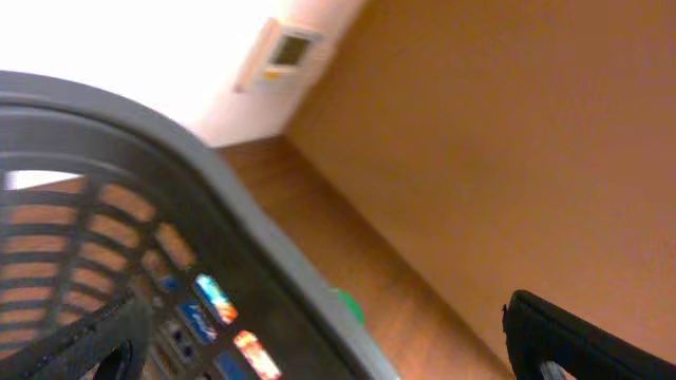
Measured from the camera, the small pale wall plate at (282, 52) is 549 mm away.
Measured from the camera, the point at (149, 266) is 194 mm away.
Measured from the camera, the point at (75, 338) is 63 mm away.
